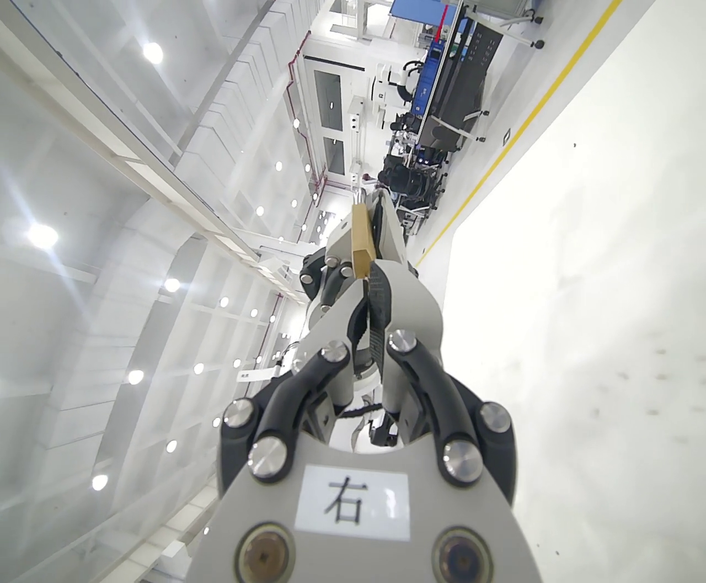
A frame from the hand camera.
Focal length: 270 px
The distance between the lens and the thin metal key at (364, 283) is 15 centimetres.
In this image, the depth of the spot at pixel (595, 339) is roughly 24 centimetres.
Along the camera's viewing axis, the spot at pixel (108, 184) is 344 centimetres out.
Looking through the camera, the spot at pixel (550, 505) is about 23 centimetres away.
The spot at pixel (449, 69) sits 302 centimetres from the camera.
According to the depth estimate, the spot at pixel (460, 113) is 334 centimetres from the camera.
